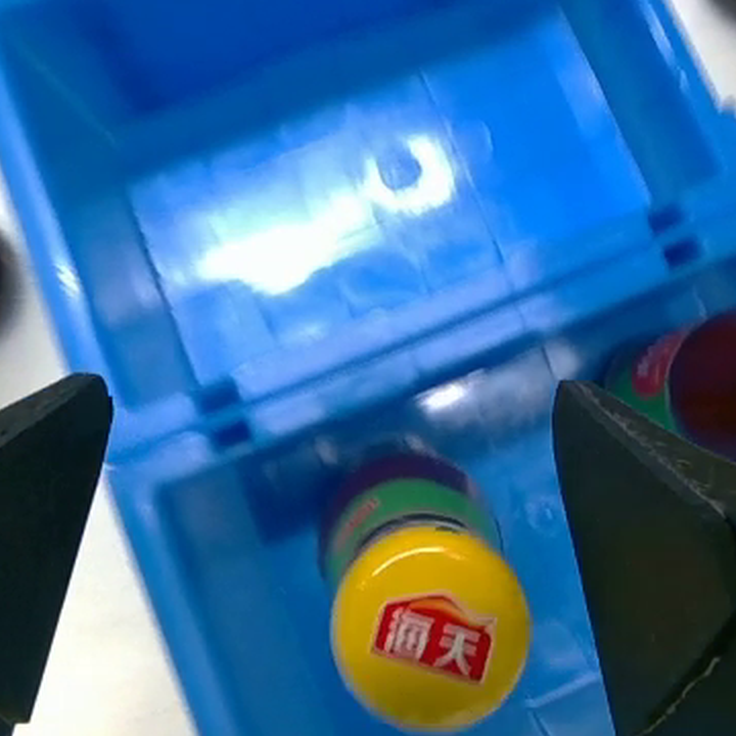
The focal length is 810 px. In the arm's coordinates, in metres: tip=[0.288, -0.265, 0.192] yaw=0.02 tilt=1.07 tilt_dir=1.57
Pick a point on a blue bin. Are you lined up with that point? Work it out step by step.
Blue bin: pixel (366, 146)
Going straight down, the gripper lands at: (330, 416)
Gap right in the image: about 0.014 m
Gap up in the image: about 0.120 m
Image right, in the arm's axes = (cos(yaw), sin(yaw)) = (cos(0.02), sin(0.02)) = (1.000, 0.020)
Image up, in the arm's axes = (-sin(yaw), cos(yaw)) = (-0.020, 1.000)
Move = gap right * image right + gap up * image up = 0.014 * (1.000, 0.020) + 0.120 * (-0.020, 1.000) = (0.012, 0.120) m
Goal = tip + move = (0.288, -0.265) + (0.012, 0.120) = (0.300, -0.145) m
Distance to move = sqrt(0.012^2 + 0.120^2) = 0.121 m
Lined up (within 0.02 m)? 0.121 >= 0.02, so no
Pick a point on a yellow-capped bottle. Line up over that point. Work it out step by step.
Yellow-capped bottle: pixel (432, 614)
Going straight down, the gripper lands at: (330, 416)
Gap right in the image: about 0.018 m
Gap up in the image: about -0.037 m
Image right, in the arm's axes = (cos(yaw), sin(yaw)) = (cos(0.02), sin(0.02)) = (1.000, 0.020)
Image up, in the arm's axes = (-sin(yaw), cos(yaw)) = (-0.020, 1.000)
Move = gap right * image right + gap up * image up = 0.018 * (1.000, 0.020) + (-0.037) * (-0.020, 1.000) = (0.019, -0.037) m
Goal = tip + move = (0.288, -0.265) + (0.019, -0.037) = (0.307, -0.302) m
Distance to move = sqrt(0.019^2 + (-0.037)^2) = 0.042 m
Already lined up (within 0.02 m)? 0.042 >= 0.02, so no
